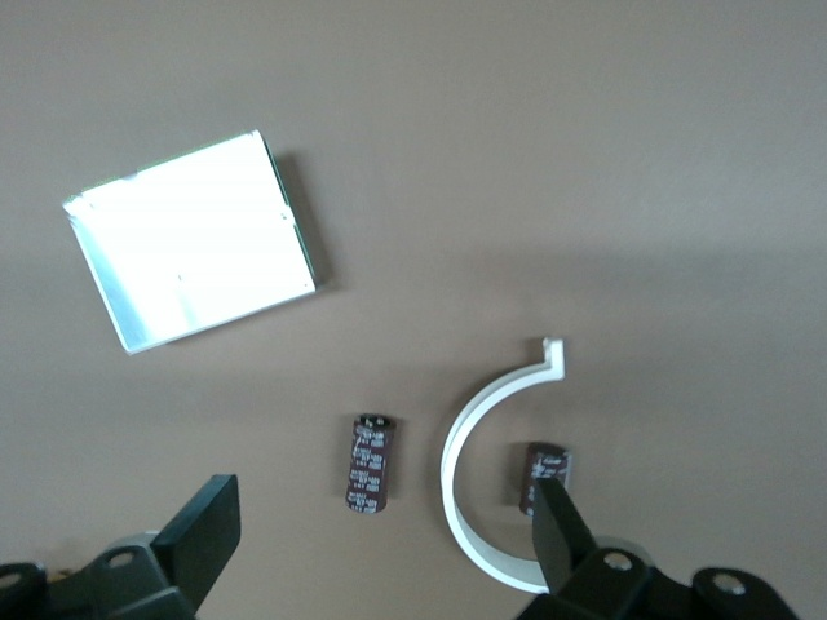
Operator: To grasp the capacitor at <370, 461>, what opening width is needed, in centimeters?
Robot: 2.5
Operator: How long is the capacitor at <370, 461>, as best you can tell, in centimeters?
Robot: 6.7
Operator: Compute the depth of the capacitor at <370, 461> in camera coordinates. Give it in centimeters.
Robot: 33.7
